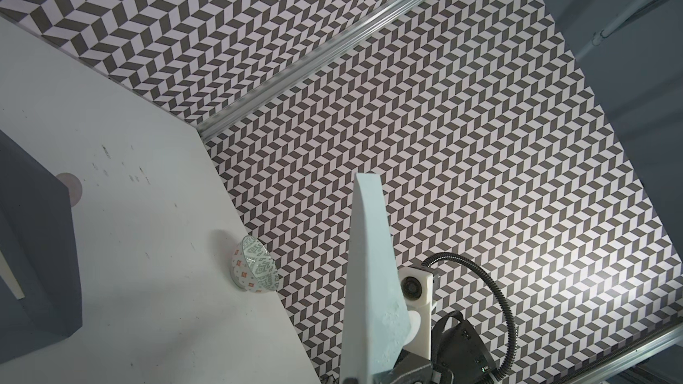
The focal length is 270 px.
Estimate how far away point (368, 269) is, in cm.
10.1
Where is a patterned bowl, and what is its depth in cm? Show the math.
Location: (255, 274)
Endpoints: (252, 291), (260, 242)
Apparent span = √((260 - 252)² + (291 - 242)²) = 50 px
True span ≈ 10.7 cm
Depth = focal length × true span / apparent span = 270 × 10.7 / 50 = 57.8 cm
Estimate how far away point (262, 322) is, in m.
0.571
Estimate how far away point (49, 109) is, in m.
0.352
